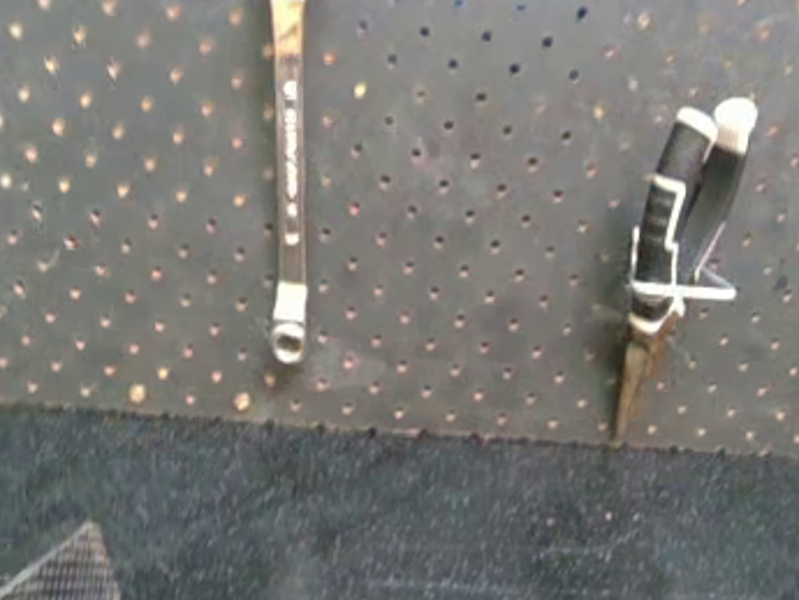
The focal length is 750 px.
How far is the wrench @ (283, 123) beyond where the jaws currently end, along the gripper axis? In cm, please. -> 24.6 centimeters
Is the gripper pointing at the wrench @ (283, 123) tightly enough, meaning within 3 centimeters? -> nope
